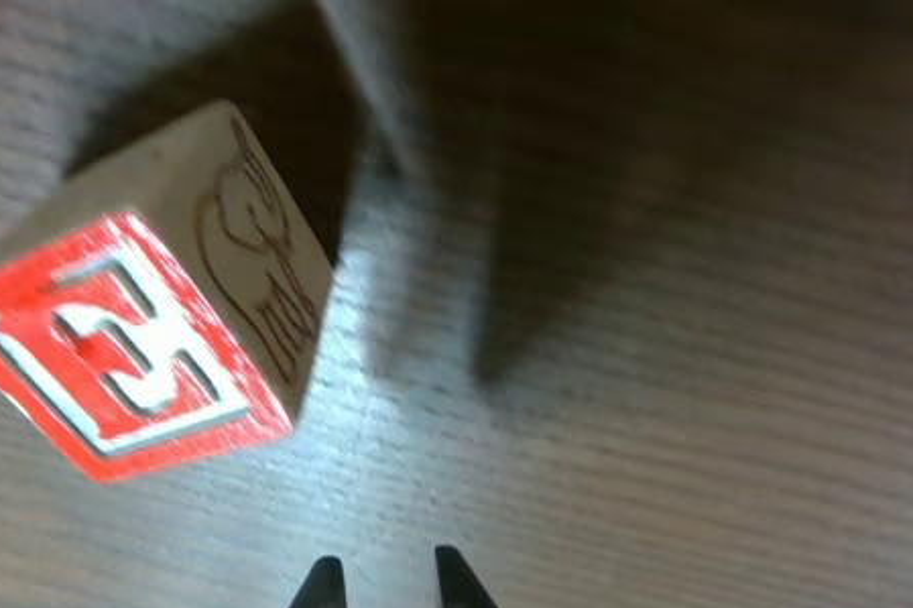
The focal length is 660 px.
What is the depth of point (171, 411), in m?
0.070
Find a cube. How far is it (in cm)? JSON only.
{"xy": [139, 324], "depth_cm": 6.4}
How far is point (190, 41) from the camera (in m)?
0.077
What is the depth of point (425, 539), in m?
0.130
